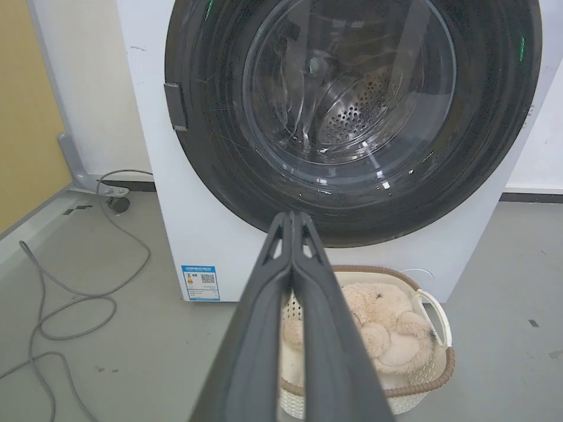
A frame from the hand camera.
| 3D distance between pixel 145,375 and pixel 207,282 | 0.200 meters |
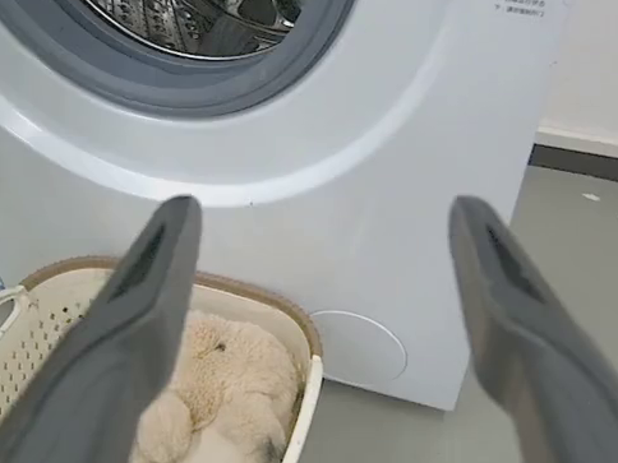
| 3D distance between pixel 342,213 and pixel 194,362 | 0.179 meters |
